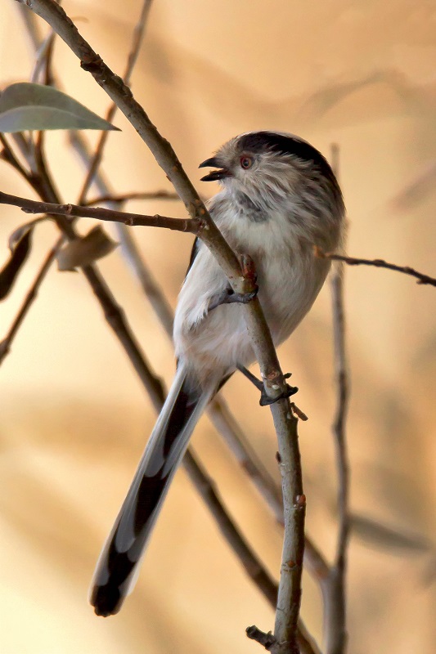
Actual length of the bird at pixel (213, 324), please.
~13.9 cm
